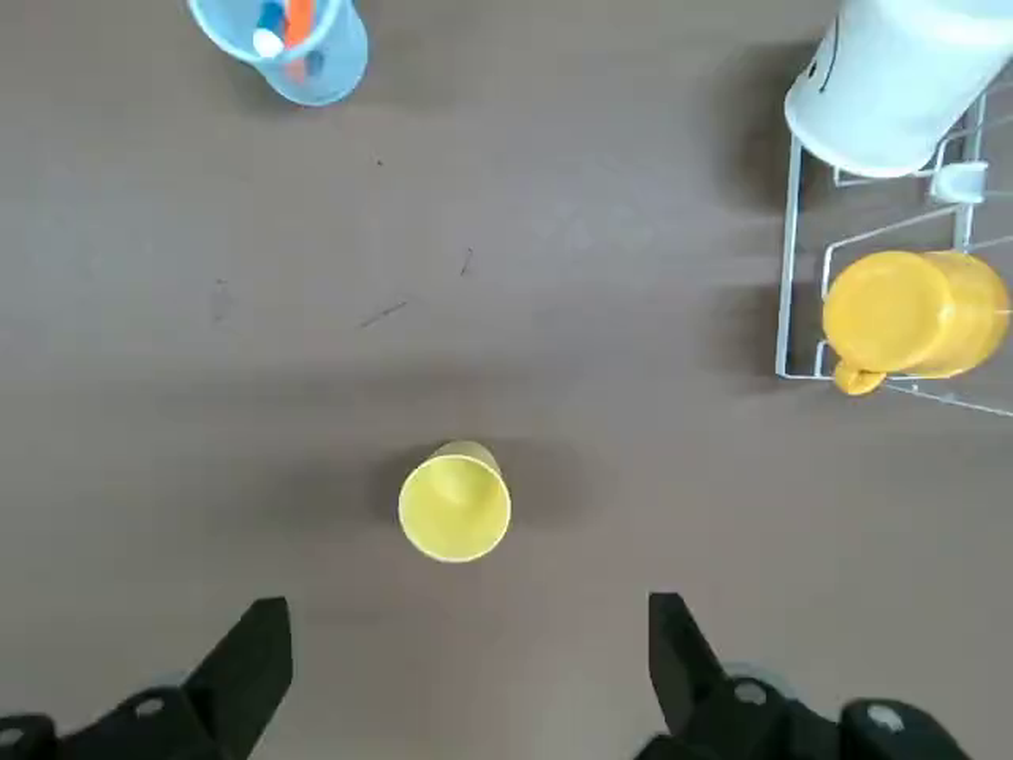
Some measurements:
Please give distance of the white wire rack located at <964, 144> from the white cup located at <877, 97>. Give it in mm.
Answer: about 193 mm
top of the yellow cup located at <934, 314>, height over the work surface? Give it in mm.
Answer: about 169 mm
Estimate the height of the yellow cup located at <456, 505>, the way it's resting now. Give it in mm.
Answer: about 80 mm
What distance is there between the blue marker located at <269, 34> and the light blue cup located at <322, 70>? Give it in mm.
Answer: about 64 mm
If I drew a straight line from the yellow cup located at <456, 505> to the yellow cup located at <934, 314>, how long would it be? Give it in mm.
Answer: about 310 mm
